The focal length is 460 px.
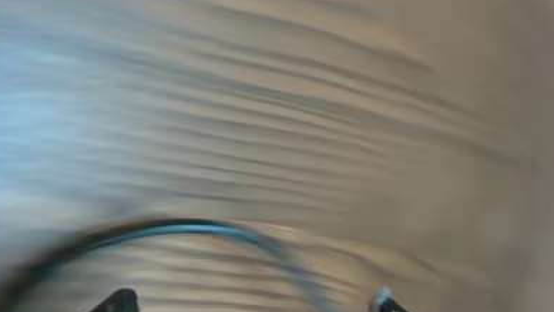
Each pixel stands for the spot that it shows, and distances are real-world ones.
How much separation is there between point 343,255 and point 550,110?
1.379 ft

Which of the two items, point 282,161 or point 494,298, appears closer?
point 282,161

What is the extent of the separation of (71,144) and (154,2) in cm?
5.5

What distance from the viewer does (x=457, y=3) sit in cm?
33.5

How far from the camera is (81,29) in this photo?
0.437 ft

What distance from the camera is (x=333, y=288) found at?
0.766 feet

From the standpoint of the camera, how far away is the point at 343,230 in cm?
23.8

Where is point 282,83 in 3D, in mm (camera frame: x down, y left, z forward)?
(-31, -2, 199)

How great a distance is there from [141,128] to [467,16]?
290mm

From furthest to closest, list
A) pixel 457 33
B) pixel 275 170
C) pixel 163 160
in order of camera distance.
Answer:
pixel 457 33 > pixel 275 170 > pixel 163 160

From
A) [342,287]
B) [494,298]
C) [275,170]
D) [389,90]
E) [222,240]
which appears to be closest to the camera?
[222,240]

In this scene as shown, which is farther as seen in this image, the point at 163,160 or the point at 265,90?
the point at 265,90

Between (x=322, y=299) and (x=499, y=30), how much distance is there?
301 mm

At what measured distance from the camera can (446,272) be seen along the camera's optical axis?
1.102 ft

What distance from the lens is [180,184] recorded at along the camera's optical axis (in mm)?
161

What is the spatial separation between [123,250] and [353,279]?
0.139m

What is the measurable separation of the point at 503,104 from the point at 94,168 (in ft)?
1.247

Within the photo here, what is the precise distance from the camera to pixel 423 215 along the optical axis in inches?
12.01

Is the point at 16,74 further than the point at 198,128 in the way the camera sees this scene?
No

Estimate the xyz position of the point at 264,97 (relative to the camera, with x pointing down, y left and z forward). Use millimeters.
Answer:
(-24, 5, 191)

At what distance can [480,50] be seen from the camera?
1.213ft

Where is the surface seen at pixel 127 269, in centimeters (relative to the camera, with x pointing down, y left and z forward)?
(3.7, 4.8, 14.7)

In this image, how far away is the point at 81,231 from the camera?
0.445ft
